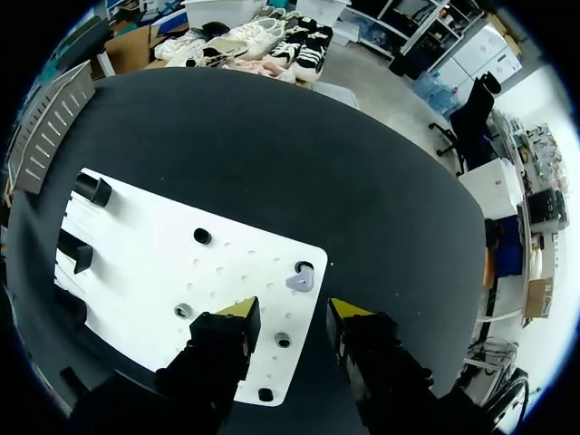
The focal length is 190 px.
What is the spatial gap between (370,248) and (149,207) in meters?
0.206

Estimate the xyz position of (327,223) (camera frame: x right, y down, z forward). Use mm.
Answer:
(30, -4, 170)

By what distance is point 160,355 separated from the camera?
0.106 metres

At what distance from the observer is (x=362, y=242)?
174mm

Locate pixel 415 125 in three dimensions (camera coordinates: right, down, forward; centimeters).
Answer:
(122.1, -102.8, 143.6)

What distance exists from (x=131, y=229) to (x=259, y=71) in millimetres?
496

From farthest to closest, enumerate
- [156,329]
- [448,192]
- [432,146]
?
[432,146] → [448,192] → [156,329]

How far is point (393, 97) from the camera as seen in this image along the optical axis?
4.789 ft

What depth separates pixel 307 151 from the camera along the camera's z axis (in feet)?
0.587

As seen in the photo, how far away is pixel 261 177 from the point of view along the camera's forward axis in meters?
0.163

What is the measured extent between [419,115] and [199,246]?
2370 millimetres

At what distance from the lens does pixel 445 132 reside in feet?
4.762

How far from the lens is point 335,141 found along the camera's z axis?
7.47 inches

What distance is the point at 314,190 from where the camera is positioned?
0.173 metres

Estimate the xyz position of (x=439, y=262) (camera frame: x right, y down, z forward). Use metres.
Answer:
(0.196, 0.047, 0.199)

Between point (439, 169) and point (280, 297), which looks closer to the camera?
point (280, 297)

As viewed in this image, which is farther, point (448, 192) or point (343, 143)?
point (448, 192)

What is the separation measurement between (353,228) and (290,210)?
63 millimetres

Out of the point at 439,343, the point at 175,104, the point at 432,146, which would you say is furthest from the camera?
the point at 432,146

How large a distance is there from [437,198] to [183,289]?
12.61 inches

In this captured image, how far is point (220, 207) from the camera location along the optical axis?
0.151 metres

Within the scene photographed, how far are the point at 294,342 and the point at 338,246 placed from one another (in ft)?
0.300

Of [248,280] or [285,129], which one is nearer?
[248,280]
